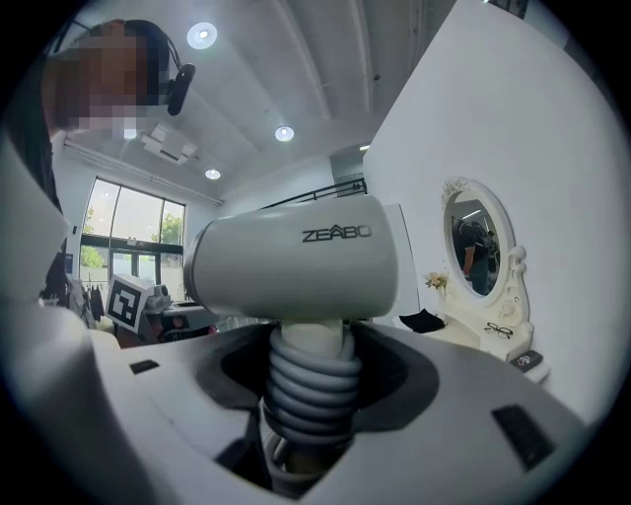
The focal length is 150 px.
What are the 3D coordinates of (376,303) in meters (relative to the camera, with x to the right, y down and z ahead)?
(0.033, 0.029, 0.074)

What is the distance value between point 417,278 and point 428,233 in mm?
665

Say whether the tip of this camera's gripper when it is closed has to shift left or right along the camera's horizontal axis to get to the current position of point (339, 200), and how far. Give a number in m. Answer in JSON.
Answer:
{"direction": "right", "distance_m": 0.022}

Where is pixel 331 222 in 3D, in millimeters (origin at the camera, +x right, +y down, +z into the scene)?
(9, -15, 77)

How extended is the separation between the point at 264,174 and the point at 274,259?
588.5cm

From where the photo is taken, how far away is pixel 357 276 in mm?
70

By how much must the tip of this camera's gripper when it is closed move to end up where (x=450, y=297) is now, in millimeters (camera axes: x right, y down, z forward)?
(950, 278, 690)

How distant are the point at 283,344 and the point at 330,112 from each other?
6049 millimetres

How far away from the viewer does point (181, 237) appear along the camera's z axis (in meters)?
4.484

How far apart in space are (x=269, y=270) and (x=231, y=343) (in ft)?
0.144

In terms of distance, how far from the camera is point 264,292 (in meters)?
0.076

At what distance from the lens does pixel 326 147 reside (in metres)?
4.276

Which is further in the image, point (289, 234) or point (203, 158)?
point (203, 158)

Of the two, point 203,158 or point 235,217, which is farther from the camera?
point 203,158

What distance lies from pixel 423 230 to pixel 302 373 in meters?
1.500

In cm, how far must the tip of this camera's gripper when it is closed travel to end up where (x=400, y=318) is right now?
121.6

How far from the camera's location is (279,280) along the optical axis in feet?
0.244

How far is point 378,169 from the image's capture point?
2.205 metres

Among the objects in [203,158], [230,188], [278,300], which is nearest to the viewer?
[278,300]

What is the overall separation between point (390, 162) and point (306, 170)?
12.190 ft

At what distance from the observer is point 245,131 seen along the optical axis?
3.712 m

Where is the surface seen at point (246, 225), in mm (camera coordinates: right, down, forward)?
(-42, -15, 86)

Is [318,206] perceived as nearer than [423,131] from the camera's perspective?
Yes

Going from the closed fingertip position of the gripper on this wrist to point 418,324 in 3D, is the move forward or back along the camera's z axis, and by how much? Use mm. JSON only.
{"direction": "forward", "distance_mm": 697}

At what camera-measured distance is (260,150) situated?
459.7 centimetres

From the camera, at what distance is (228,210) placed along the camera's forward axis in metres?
5.510

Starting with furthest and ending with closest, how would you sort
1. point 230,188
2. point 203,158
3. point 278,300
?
point 230,188 > point 203,158 > point 278,300
